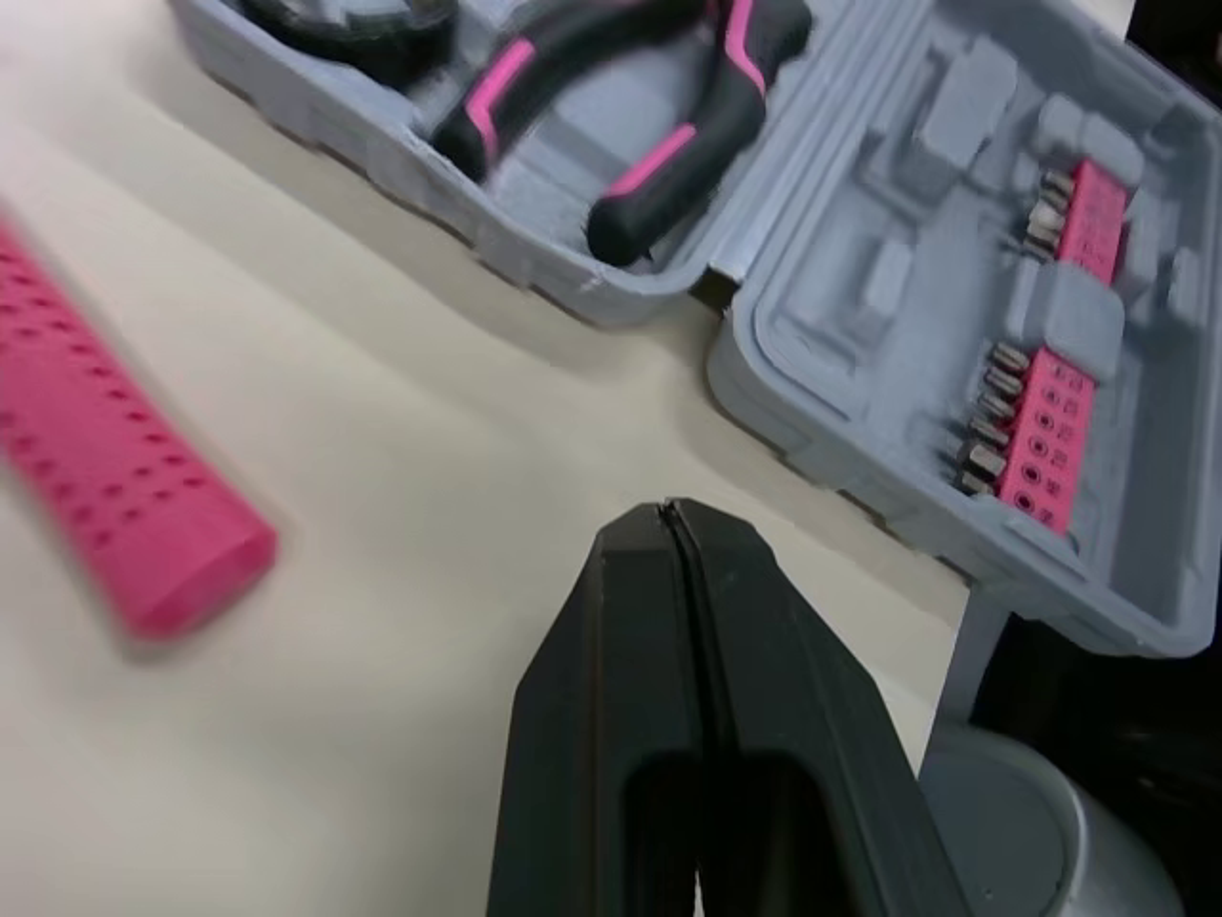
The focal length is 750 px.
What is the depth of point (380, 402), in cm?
14.1
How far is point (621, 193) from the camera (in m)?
0.144
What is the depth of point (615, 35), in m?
0.176
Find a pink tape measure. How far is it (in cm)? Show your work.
Location: (172, 543)
Edge pixels: (31, 486), (140, 391)
Size in the image = √((140 - 31)² + (486 - 391)²) = 145 px
Actual size ≈ 2.1 cm
Distance = focal length · actual size / size in the image = 750 · 2.1 / 145 = 10.9 cm
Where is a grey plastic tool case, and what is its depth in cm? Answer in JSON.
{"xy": [860, 228], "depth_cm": 17.9}
